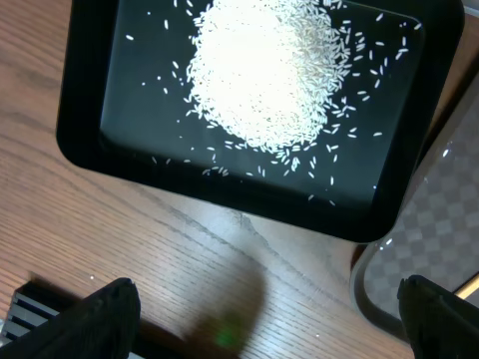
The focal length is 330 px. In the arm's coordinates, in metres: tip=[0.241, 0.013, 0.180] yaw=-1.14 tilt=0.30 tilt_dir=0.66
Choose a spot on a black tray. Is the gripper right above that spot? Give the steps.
Black tray: pixel (120, 130)
Spot straight below the gripper: (280, 184)
Gap right in the picture ≈ -0.143 m
Gap up in the picture ≈ 0.046 m
Picture right, in the arm's axes = (cos(yaw), sin(yaw)) = (cos(-1.14), sin(-1.14)) = (0.418, -0.909)
Picture up, in the arm's axes = (-sin(yaw), cos(yaw)) = (0.909, 0.418)
Move = gap right × picture right + gap up × picture up = -0.143 × (0.418, -0.909) + 0.046 × (0.909, 0.418) = (-0.018, 0.149) m
New position = tip + move = (0.241, 0.013) + (-0.018, 0.149) = (0.223, 0.162) m
Length of the move = √((-0.018)² + 0.149²) = 0.150 m
Lined up (within 0.02 m)? 0.150 ≥ 0.02, so no
